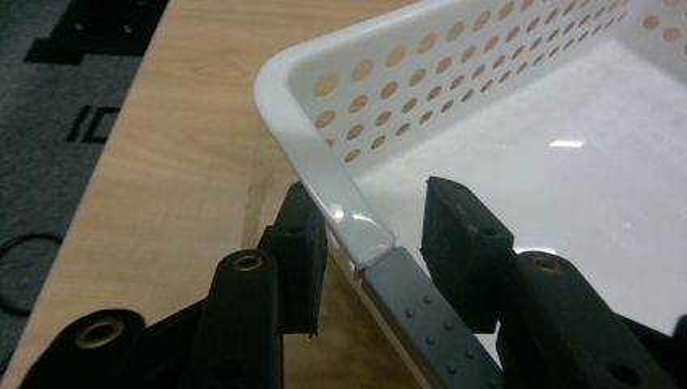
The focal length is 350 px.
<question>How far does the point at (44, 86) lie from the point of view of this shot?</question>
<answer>89.4 cm</answer>
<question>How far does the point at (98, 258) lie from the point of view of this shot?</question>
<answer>15.1 cm</answer>
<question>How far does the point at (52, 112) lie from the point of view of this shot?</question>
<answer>85.8 cm</answer>
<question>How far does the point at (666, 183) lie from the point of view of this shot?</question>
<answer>19.0 cm</answer>
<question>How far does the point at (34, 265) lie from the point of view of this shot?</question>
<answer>68.7 cm</answer>
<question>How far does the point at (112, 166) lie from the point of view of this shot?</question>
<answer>17.4 cm</answer>
